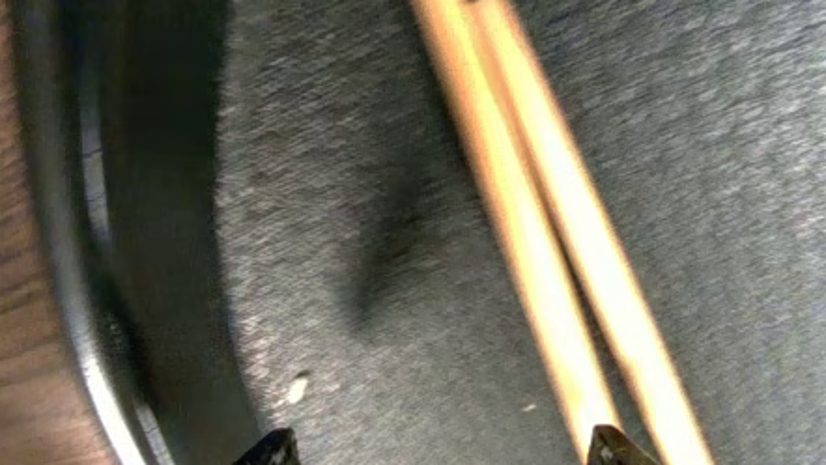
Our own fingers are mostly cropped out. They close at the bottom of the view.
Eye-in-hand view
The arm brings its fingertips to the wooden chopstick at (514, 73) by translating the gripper 1.0 centimeters right, 5.8 centimeters up and 1.0 centimeters forward.
